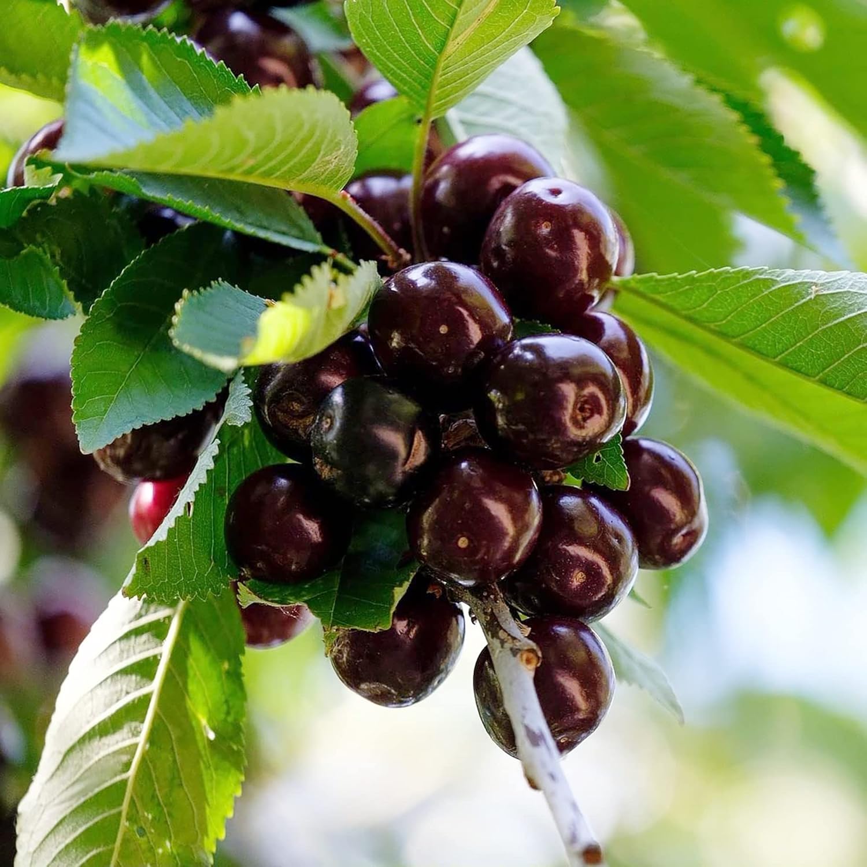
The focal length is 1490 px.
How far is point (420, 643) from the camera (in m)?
0.26
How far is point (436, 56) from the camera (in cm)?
26.3
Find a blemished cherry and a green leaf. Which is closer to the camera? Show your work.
Blemished cherry: at (551, 400), depth ≈ 23.1 cm
Green leaf: at (143, 343), depth ≈ 27.1 cm
Depths: 23.1 < 27.1
Answer: blemished cherry
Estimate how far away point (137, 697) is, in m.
0.30
